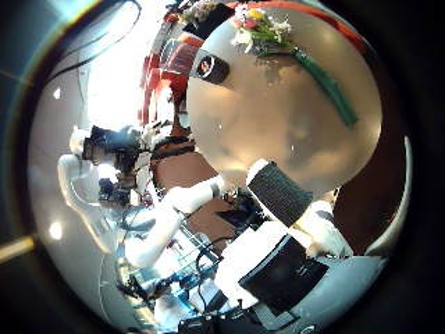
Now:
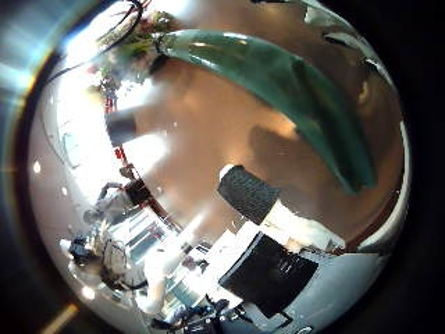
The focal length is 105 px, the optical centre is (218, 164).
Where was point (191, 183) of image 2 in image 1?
[276, 115]
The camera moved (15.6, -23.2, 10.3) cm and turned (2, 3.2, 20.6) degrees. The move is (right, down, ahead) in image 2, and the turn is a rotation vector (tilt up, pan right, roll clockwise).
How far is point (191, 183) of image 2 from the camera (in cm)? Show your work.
In image 1: (276, 115)
Lens distortion: too large to triangulate
Depth ≈ 19.9 cm
